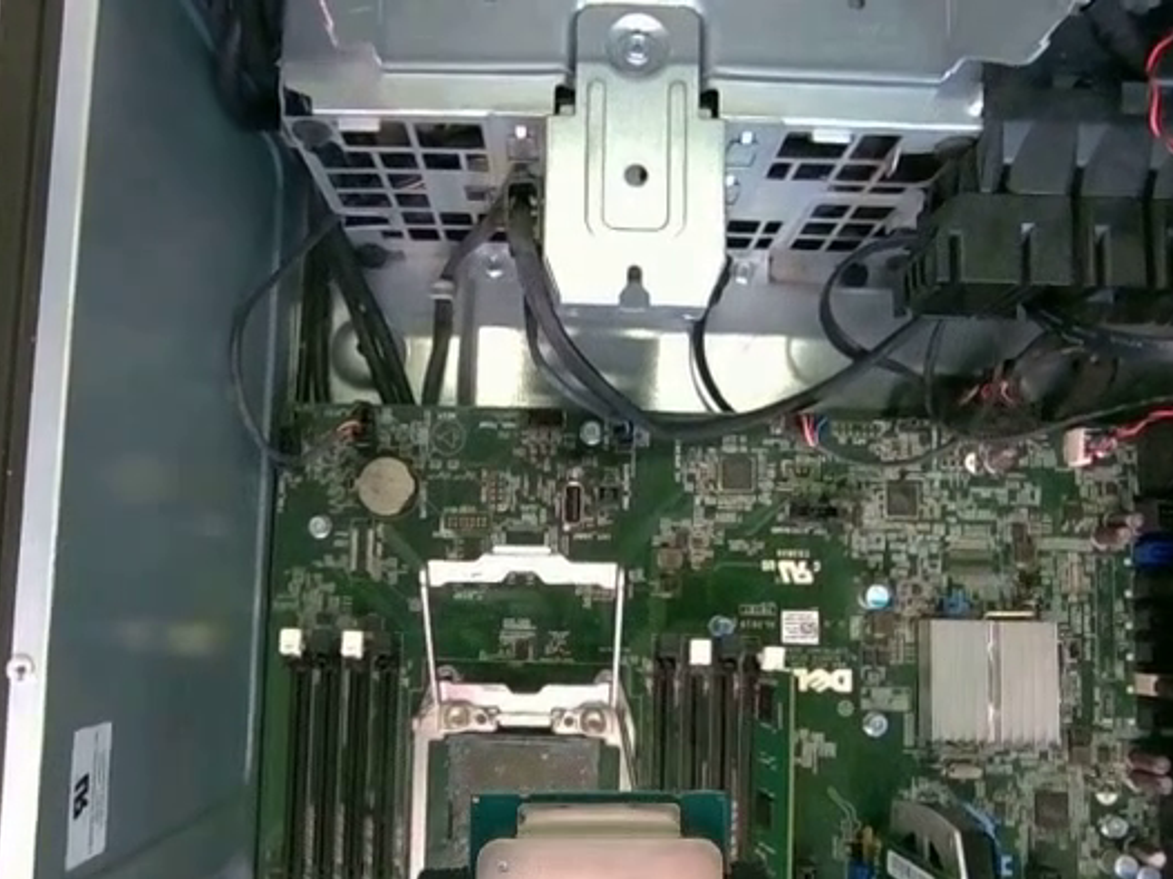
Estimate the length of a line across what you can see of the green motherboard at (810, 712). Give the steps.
Real span ≈ 30.0 cm
Edges: (266, 694), (1133, 723)
Span in pixels = √((1133 - 266)² + (723 - 694)²) = 867 px
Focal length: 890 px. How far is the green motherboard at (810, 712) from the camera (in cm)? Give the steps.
Distance from the camera = focal length × real span / span in pixels = 890 × 30.0 / 867 = 30.8 cm
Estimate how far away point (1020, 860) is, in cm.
30.0
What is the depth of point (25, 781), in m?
0.157
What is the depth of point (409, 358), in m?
0.334
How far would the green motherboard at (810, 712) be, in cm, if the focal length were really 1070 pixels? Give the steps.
Distance from the camera = focal length × real span / span in pixels = 1070 × 30.0 / 867 = 37.0 cm
